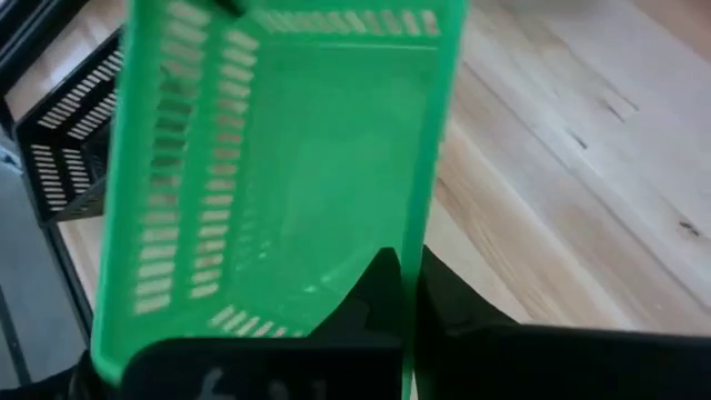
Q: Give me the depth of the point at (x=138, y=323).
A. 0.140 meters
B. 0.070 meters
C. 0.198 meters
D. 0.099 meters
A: A
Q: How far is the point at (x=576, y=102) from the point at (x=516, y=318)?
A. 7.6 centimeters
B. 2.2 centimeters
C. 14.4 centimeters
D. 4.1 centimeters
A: C
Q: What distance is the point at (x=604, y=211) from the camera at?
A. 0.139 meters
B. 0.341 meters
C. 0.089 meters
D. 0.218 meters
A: D
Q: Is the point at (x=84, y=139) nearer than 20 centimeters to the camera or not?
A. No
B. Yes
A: A
